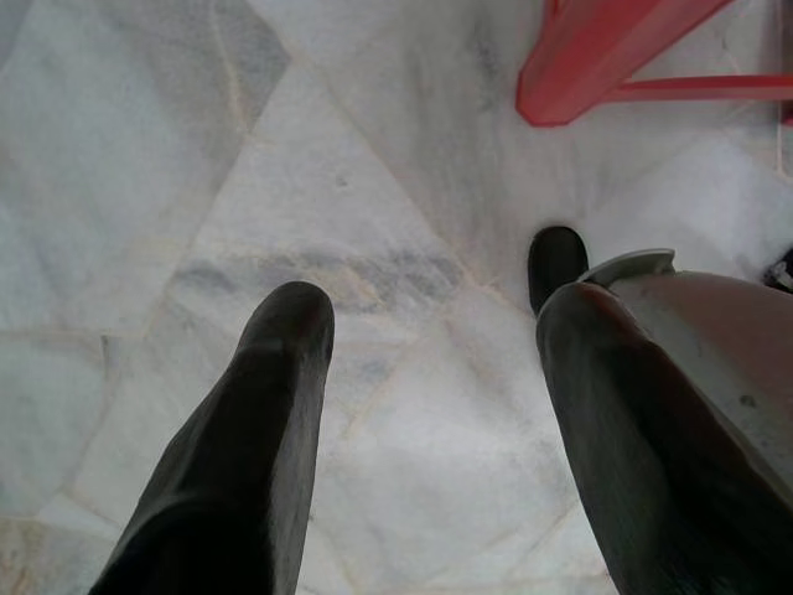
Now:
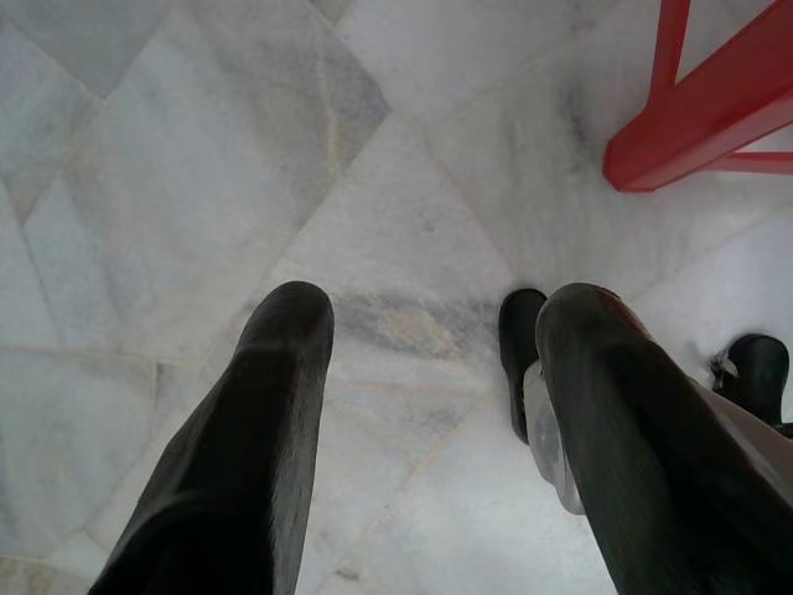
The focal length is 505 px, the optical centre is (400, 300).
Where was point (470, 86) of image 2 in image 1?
[369, 25]
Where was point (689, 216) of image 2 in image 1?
[607, 148]
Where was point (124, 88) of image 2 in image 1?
[17, 58]
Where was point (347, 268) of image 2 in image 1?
[267, 229]
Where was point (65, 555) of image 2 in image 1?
[50, 513]
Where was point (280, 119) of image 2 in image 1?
[180, 79]
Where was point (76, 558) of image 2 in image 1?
[60, 515]
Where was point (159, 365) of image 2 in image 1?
[103, 337]
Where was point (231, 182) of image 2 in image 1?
[141, 151]
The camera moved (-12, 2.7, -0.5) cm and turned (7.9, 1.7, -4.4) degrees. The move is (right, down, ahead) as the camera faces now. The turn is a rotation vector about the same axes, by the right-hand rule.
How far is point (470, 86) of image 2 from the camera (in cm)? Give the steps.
Match in image 1: (369, 25)
Lens distortion: small
Corrected for the turn = (369, 25) rotated by (-7.9, -1.7, 4.4) degrees = (374, 107)
Parallax in x = 374 - 470 = -96 px
Pixels from centre = 374 - 400 = -26 px
Depth = (focal length * move right - pixels from centre * move ahead) / parallax = (505 * (-12) - (-26) * (-0.5)) / (-96) = (-6060 - 13) / (-96) = -6073 / (-96) = 63.3 cm
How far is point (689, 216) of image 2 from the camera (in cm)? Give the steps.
Match in image 1: (607, 148)
Lens distortion: small
Corrected for the turn = (607, 148) rotated by (-7.9, -1.7, 4.4) degrees = (592, 238)
Parallax in x = 592 - 689 = -97 px
Pixels from centre = 592 - 400 = 192 px
Depth = (focal length * move right - pixels from centre * move ahead) / parallax = (505 * (-12) - 192 * (-0.5)) / (-97) = (-6060 - (-96)) / (-97) = -5964 / (-97) = 61.5 cm
